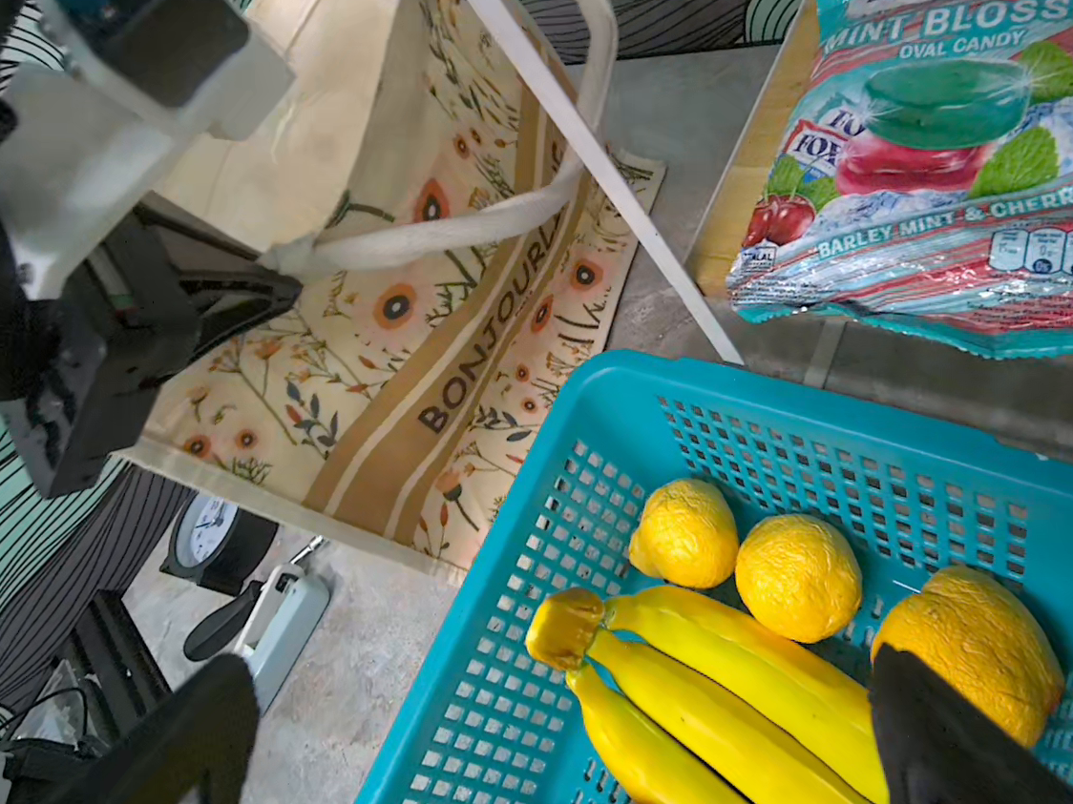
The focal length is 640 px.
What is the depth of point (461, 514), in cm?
45.7
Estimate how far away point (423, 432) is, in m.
0.404
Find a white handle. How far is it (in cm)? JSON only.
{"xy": [387, 247], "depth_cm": 27.7}
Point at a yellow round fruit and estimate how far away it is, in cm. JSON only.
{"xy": [793, 569], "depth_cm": 29.9}
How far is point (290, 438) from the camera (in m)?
0.331
